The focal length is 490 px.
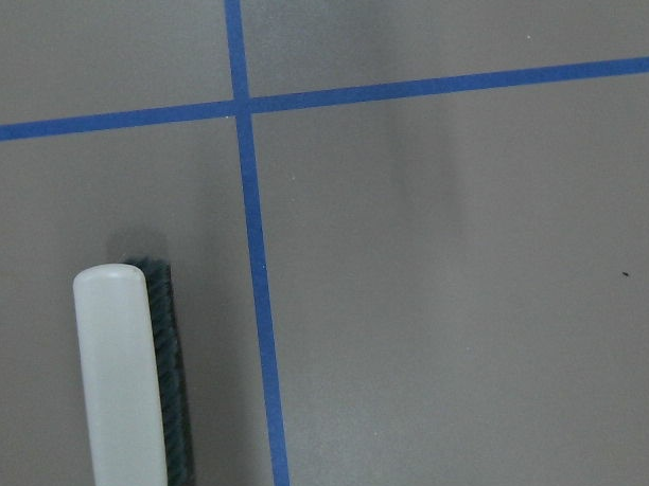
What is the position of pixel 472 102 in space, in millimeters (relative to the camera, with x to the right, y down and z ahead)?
(94, -90, 313)

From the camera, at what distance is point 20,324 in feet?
1.01

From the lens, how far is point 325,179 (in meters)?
0.31

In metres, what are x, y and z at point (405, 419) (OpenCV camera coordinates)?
(0.051, 0.112, 0.310)

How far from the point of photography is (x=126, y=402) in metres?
0.26

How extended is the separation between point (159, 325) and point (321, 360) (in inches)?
4.10

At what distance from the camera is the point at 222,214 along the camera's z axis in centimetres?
31.0

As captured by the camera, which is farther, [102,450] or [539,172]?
[539,172]

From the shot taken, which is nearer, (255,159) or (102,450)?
(102,450)

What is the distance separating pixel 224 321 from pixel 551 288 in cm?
20.9

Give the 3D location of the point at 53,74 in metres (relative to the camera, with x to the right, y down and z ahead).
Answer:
(-0.172, -0.107, 0.310)

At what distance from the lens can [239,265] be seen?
1.018 ft

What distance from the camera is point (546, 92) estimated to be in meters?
0.31

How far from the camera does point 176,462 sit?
0.994 feet

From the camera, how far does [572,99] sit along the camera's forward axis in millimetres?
313

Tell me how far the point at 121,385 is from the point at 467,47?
28.8cm

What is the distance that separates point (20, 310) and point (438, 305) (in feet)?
0.87

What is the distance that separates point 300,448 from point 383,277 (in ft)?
0.39

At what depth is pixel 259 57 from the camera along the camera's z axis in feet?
1.02

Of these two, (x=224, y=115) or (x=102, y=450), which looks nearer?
(x=102, y=450)

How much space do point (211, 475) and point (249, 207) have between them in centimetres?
17.2
